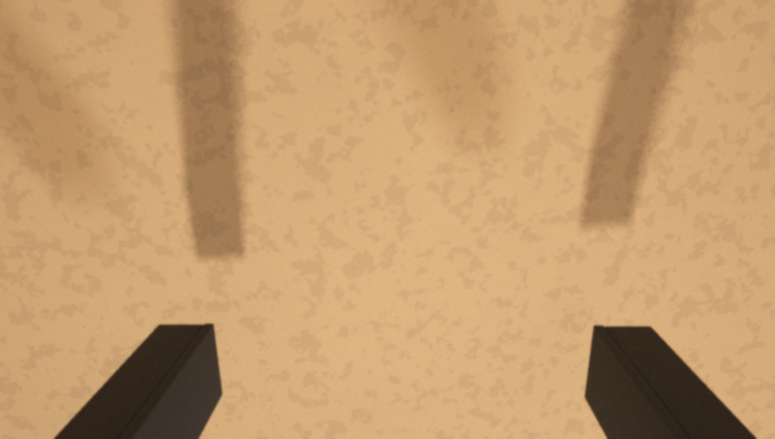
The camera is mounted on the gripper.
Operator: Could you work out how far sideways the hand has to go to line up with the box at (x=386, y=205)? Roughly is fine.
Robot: To be in line with the box, the fingertips should slide 3 mm left.
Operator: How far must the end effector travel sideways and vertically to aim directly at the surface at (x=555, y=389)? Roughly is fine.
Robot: For a straight-on approach to the surface at (x=555, y=389), shift the end effector 36 mm right and 21 mm down.
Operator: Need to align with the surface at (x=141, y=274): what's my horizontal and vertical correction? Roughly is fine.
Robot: To point right at the surface at (x=141, y=274), I need to shift 54 mm left and 10 mm up.
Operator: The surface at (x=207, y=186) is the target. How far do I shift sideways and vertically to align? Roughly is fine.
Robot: Aligning the claw with the surface at (x=207, y=186) in the gripper frame takes 38 mm left and 29 mm up.
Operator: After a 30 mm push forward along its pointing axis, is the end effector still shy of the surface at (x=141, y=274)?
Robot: No.
